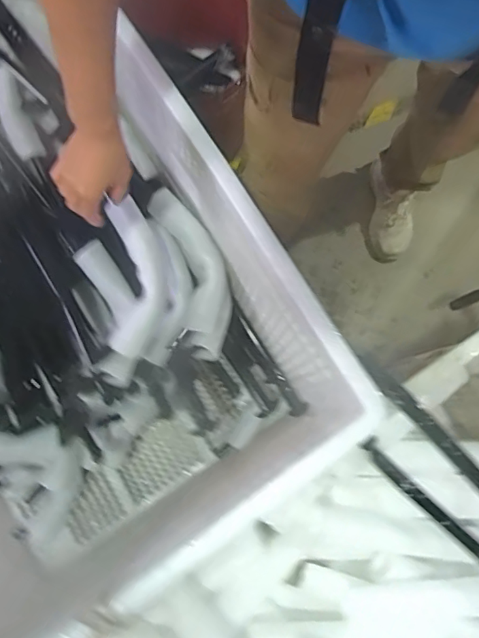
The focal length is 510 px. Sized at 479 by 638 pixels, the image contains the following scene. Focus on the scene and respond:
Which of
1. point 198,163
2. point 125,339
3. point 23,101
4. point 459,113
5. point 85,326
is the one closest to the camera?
point 459,113

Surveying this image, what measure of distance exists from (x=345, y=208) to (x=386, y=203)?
0.413 ft

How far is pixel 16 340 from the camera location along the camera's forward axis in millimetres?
1063

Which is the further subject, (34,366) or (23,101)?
(34,366)

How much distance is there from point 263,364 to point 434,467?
1.144 feet

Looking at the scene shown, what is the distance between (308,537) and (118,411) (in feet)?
1.314

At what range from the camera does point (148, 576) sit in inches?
22.84

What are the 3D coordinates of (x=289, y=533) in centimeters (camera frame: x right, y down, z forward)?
(7.9, 34.2, 85.2)

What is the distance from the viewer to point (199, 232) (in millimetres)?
851

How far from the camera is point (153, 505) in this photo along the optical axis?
3.480ft

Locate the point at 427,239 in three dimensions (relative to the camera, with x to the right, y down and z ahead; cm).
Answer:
(47.3, -20.1, 130.2)

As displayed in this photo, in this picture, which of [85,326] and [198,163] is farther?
[85,326]

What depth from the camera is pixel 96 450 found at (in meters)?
0.915

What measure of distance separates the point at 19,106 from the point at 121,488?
785 millimetres

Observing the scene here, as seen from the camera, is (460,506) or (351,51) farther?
(460,506)

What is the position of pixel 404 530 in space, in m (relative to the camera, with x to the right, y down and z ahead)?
(0.254, 0.326, 0.829)

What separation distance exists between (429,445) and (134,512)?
1.999ft

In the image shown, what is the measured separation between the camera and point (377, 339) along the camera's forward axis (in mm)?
1229

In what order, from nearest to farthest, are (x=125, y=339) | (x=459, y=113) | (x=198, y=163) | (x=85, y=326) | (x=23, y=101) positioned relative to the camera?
(x=459, y=113), (x=198, y=163), (x=125, y=339), (x=23, y=101), (x=85, y=326)

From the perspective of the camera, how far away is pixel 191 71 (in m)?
1.154

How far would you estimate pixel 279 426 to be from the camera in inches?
39.85

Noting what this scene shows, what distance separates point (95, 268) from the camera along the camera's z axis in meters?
0.900

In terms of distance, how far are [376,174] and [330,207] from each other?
0.149 metres
